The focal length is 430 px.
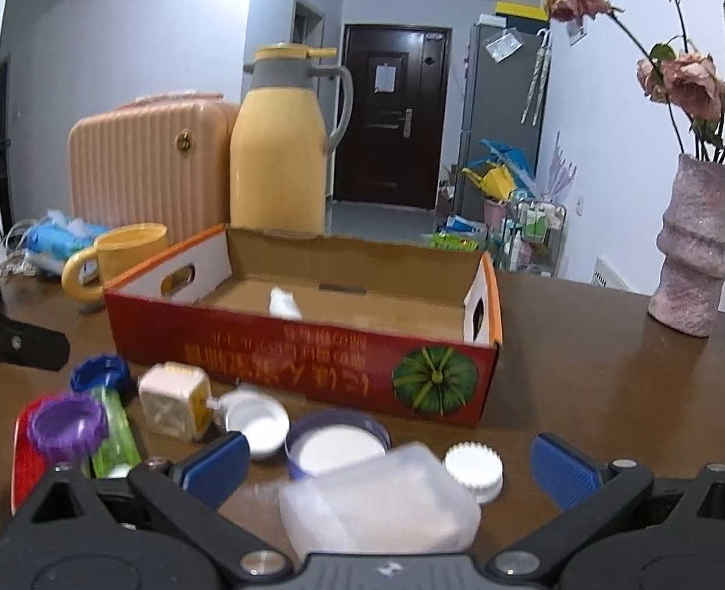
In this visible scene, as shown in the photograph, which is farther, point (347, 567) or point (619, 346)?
point (619, 346)

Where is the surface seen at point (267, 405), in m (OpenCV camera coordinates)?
(-0.065, 0.073, 0.279)

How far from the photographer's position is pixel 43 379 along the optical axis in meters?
0.318

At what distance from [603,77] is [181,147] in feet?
5.590

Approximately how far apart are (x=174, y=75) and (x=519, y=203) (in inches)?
97.08

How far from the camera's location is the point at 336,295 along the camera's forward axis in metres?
0.517

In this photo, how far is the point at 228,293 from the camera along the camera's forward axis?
50.9 centimetres

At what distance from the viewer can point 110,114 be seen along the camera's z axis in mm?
558

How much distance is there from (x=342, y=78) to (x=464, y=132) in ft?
8.515

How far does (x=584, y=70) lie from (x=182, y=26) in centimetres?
257.8

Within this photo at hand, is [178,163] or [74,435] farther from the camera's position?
[178,163]

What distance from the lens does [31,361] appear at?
14.8 centimetres

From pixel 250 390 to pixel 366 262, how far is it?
0.235 m

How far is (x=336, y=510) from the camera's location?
179mm

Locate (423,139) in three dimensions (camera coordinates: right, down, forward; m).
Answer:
(0.640, -1.705, 4.485)

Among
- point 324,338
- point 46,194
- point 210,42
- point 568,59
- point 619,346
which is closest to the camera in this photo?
point 324,338

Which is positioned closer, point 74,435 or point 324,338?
point 74,435

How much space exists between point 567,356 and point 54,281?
70.3cm

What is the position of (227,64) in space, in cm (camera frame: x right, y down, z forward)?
(-91.8, -155.4, 251.8)

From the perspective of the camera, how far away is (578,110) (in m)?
1.821

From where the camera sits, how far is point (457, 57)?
4.082 meters

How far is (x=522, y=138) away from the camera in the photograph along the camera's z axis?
2759 mm

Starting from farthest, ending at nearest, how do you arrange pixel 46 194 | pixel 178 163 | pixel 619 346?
pixel 46 194
pixel 178 163
pixel 619 346
